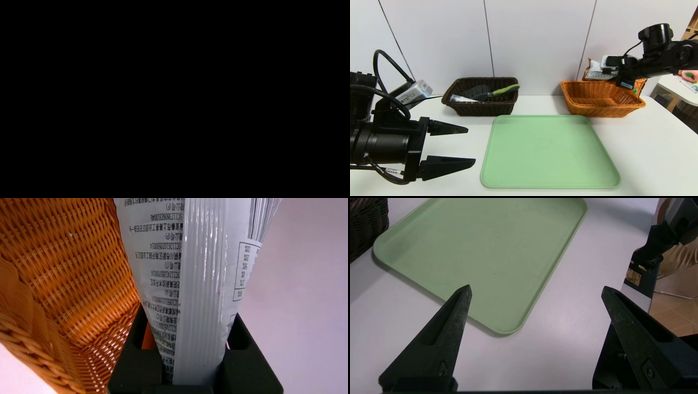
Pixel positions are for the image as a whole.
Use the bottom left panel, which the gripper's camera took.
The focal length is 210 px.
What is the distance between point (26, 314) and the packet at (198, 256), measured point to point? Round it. The distance is about 6 in.
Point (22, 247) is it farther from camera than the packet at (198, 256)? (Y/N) Y.
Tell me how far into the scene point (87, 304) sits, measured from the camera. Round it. Roughly 10 in.
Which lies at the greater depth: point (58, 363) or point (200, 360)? Point (58, 363).
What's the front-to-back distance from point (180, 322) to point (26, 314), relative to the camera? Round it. Depth difference is 3 in.
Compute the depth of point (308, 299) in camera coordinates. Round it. 14 in.
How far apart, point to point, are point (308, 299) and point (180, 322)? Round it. Estimated: 14 in.
